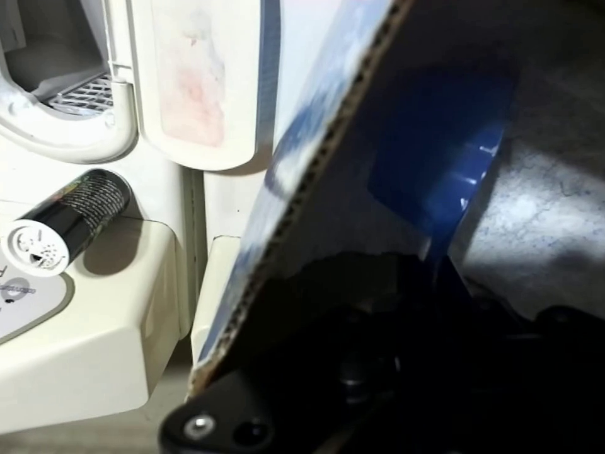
Prompt: the spot at 62,257 or the spot at 558,83 nearer to camera
Response: The spot at 558,83.

Prompt: Checking: how far is the spot at 7,299 from my camera right now?
Response: 35.8 cm.

Prompt: How far is the spot at 234,93 from where the picture was taken?
Response: 32.6 cm.

